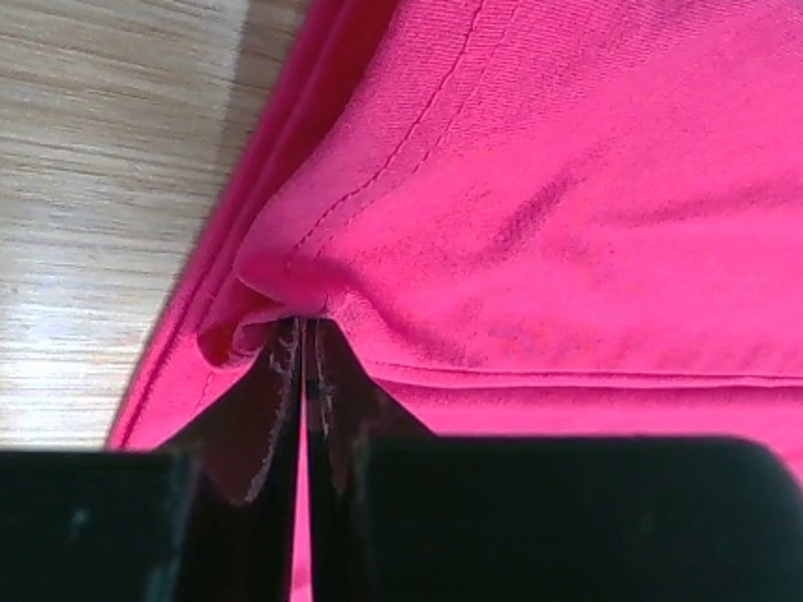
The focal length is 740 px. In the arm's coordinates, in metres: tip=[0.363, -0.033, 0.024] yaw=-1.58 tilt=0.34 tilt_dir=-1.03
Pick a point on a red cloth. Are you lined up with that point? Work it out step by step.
Red cloth: pixel (591, 179)
Where the gripper would land: (293, 292)
Gap right in the image ≈ 0.066 m
Gap up in the image ≈ 0.019 m
Image right, in the arm's axes = (cos(yaw), sin(yaw)) = (cos(-1.58), sin(-1.58)) = (-0.009, -1.000)
Image up, in the arm's axes = (-sin(yaw), cos(yaw)) = (1.000, -0.009)
Move = gap right × image right + gap up × image up = 0.066 × (-0.009, -1.000) + 0.019 × (1.000, -0.009) = (0.018, -0.066) m
Goal = tip + move = (0.363, -0.033) + (0.018, -0.066) = (0.381, -0.099) m
Distance to move = √(0.018² + (-0.066)²) = 0.068 m
Lined up (within 0.02 m)? 0.068 ≥ 0.02, so no
